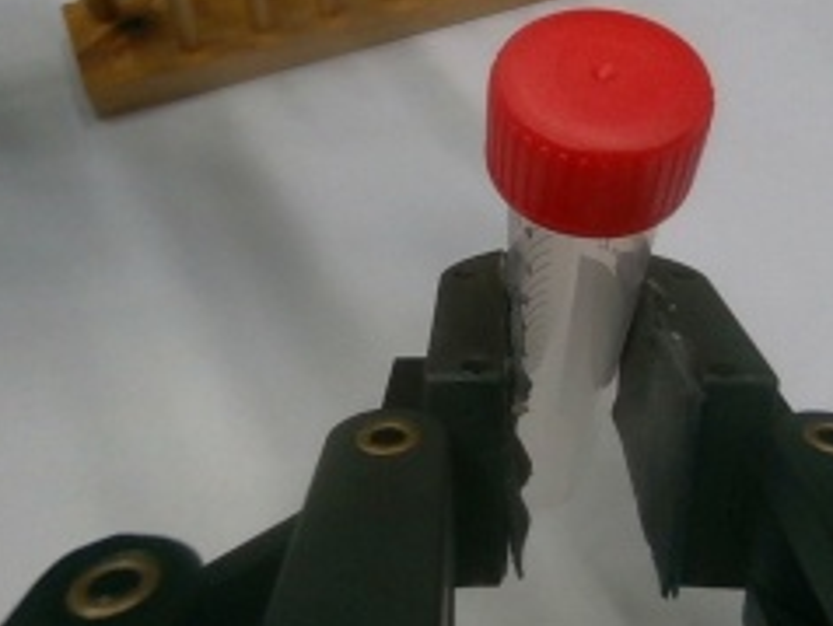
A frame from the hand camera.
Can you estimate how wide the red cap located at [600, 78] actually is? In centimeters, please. 1.6
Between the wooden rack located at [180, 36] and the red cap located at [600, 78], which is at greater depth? wooden rack
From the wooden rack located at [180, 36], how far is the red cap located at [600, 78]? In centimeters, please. 30.3
